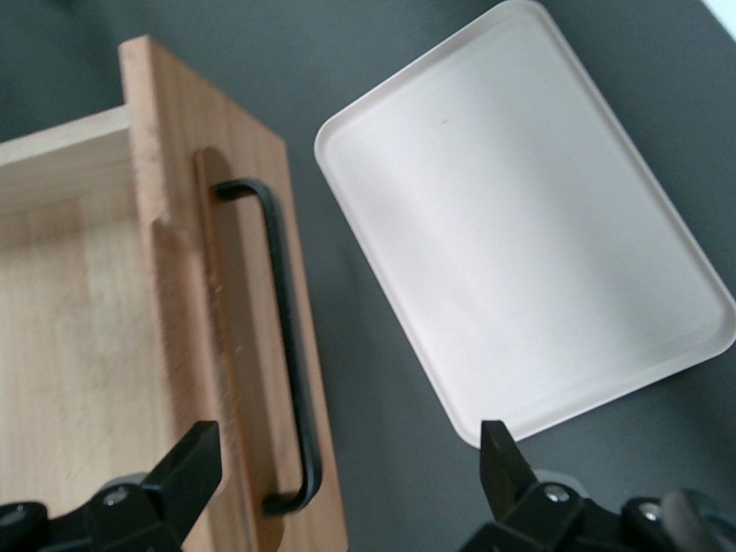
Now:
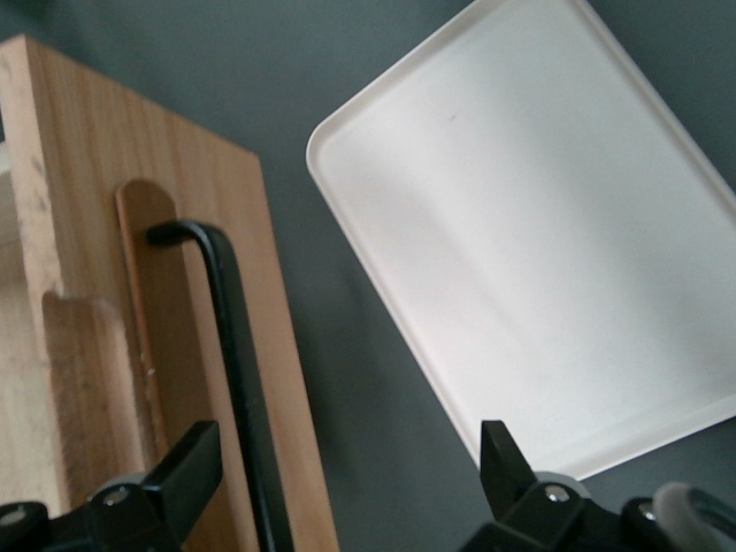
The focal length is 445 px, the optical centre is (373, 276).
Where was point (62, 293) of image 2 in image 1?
[167, 221]
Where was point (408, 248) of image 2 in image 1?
[401, 232]
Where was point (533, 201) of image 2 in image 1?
[509, 196]
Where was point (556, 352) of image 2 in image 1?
[522, 325]
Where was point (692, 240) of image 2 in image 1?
[638, 235]
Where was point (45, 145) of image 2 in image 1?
[157, 115]
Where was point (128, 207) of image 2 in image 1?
[204, 166]
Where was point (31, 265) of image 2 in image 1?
[143, 200]
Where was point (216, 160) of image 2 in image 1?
[256, 140]
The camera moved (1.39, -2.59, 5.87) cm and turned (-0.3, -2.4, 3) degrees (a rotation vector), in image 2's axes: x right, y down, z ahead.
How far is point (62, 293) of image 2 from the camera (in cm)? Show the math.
In image 1: (167, 221)
Lens distortion: small
With the camera's turn undone = (167, 221) rotated by (0.3, 2.4, -3) degrees = (187, 230)
Disparity in x = 187 - 62 = 125 px
Pixels from centre = 187 - 373 = -186 px
Depth = (focal length * move right - pixels from centre * move ahead) / disparity = (445 * 1.39 - (-186) * 5.87) / 125 = (618.55 - (-1091.82)) / 125 = 1710.37 / 125 = 13.7 cm
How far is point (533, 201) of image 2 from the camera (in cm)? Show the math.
In image 1: (509, 196)
Lens distortion: small
With the camera's turn undone = (509, 196) rotated by (0.3, 2.4, -3) degrees = (525, 185)
Disparity in y = 185 - 201 = -16 px
Pixels from centre = 185 - 276 = -91 px
Depth = (focal length * move down - pixels from centre * move ahead) / disparity = (445 * (-2.59) - (-91) * 5.87) / (-16) = (-1152.55 - (-534.17)) / (-16) = -618.38 / (-16) = 38.6 cm
